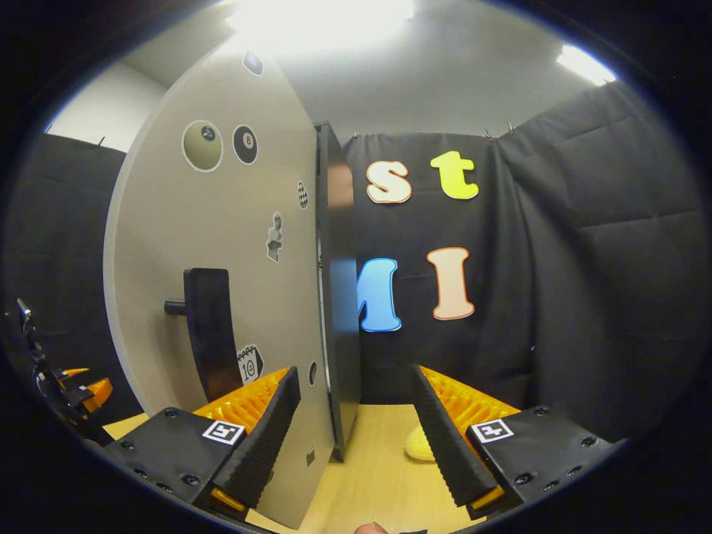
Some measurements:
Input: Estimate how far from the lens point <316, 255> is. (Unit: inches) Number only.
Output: 14.2
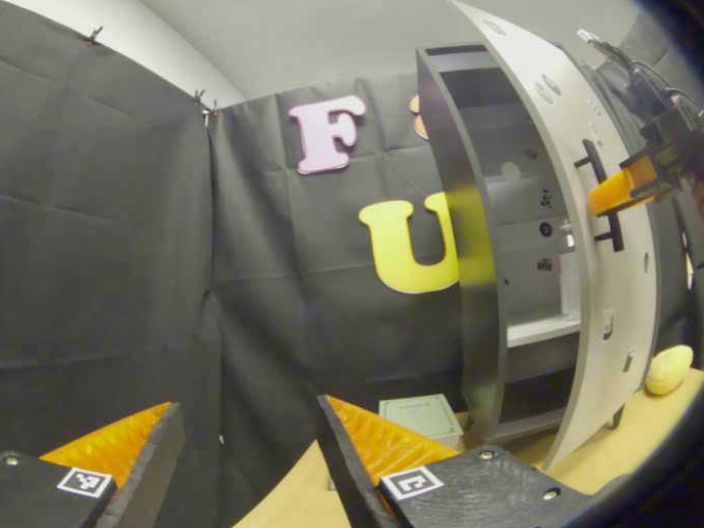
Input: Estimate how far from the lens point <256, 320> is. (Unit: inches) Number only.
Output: 47.2
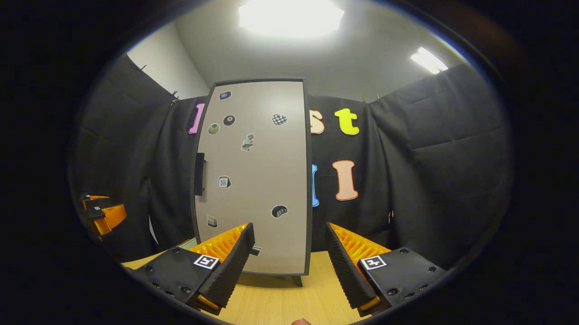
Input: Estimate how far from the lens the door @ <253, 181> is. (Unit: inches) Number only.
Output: 15.8
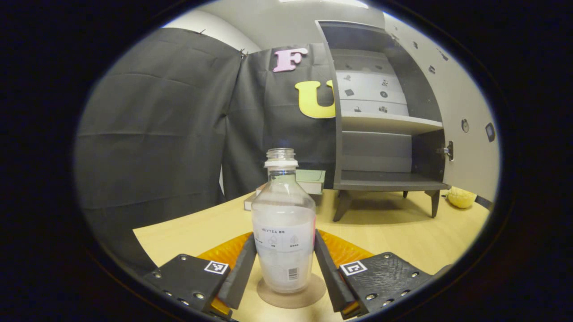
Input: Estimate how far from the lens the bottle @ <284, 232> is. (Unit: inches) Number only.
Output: 4.2
